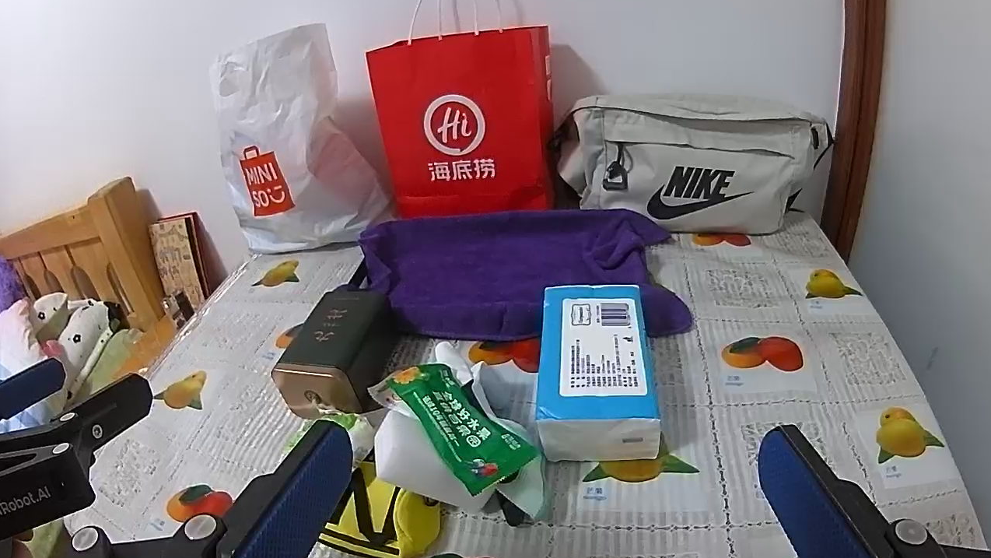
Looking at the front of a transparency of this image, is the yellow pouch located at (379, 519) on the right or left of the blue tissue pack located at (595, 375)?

left

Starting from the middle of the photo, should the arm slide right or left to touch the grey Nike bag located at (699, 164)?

right

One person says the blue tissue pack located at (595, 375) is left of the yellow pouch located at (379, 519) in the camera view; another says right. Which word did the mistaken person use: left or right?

left

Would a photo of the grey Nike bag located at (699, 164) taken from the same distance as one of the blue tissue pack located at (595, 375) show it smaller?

no

